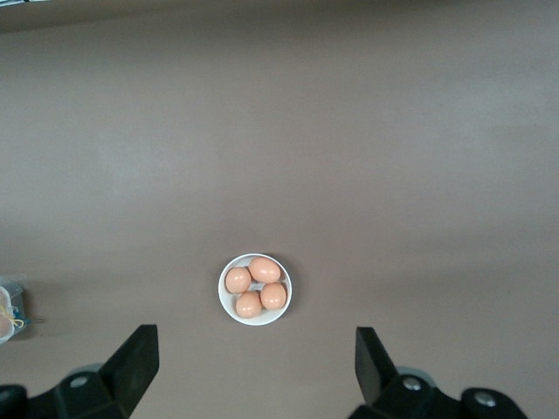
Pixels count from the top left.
what's the forward distance to the egg located at 265,270 from the fingertips along the gripper's pointing direction 363 millimetres.
Looking at this frame, how far are the fingertips from the bowl located at 228,298? 406 millimetres.
Is the egg located at 265,270 within 30 millimetres of the gripper's line of approach? True or false? False.
